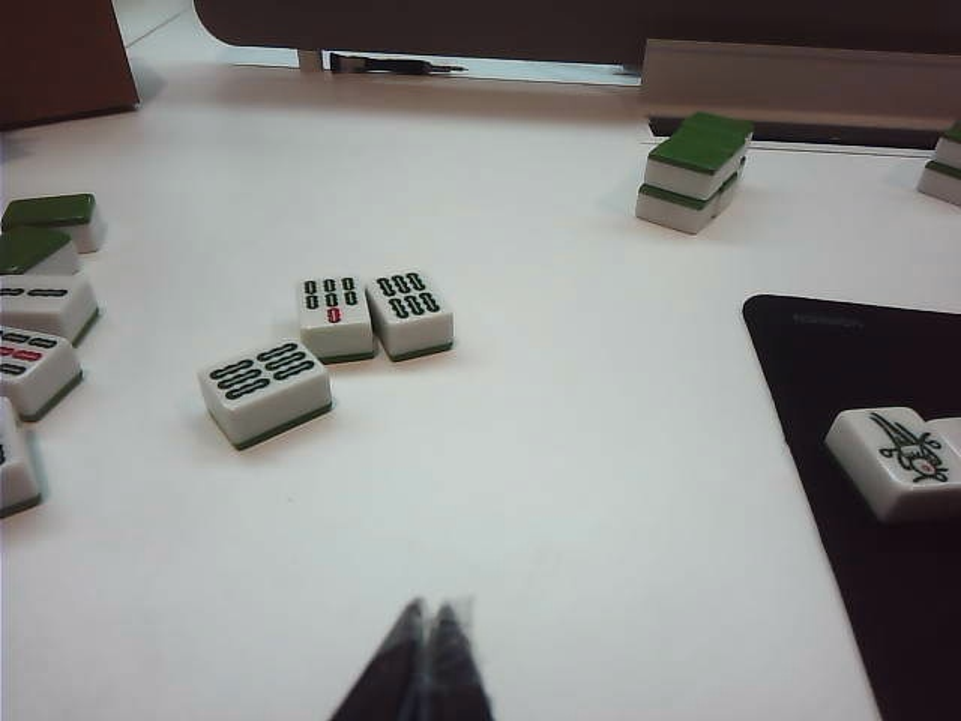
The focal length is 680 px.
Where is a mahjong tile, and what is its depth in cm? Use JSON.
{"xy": [265, 391], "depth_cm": 27.1}
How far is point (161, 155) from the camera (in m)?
0.506
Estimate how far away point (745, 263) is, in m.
0.417
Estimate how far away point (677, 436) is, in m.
0.293
